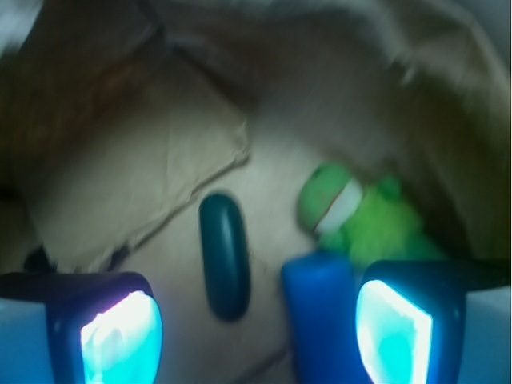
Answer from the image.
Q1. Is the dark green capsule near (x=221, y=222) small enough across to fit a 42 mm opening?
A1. yes

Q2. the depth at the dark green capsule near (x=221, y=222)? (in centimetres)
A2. Around 14.7 cm.

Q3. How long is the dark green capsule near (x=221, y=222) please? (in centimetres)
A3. 7.1 cm, roughly.

